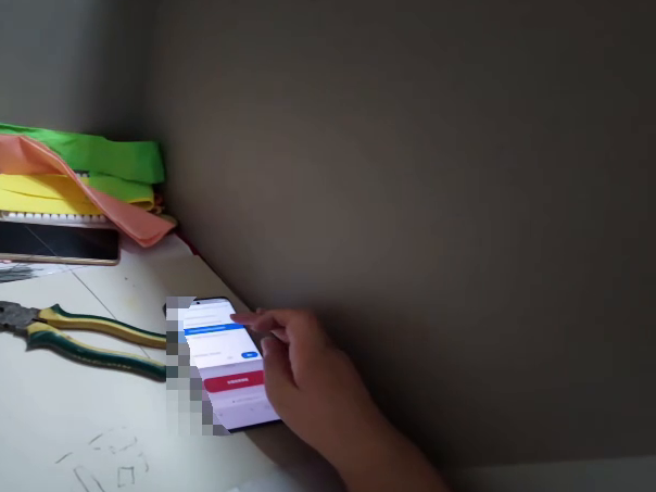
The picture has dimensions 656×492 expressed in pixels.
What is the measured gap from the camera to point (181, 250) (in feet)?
1.365

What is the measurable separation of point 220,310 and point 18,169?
1.274ft

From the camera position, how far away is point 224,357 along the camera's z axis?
0.294 m

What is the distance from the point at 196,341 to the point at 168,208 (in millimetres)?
272

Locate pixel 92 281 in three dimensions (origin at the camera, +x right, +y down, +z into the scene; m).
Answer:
(-0.226, 0.044, 0.297)

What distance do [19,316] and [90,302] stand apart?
73mm

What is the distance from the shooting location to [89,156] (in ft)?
1.421

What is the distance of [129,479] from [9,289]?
0.249 m

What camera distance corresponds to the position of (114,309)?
280mm

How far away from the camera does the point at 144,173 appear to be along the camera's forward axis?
0.417 metres

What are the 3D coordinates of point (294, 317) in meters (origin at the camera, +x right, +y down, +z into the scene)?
(-0.019, 0.066, 0.258)

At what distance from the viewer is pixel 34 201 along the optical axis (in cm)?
34.8

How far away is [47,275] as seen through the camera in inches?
10.92

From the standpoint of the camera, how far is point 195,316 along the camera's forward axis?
0.314 metres

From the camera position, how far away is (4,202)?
32.2 cm

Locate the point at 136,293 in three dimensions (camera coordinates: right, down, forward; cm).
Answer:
(-17.8, 6.1, 31.1)

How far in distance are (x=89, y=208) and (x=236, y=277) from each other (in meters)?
0.239
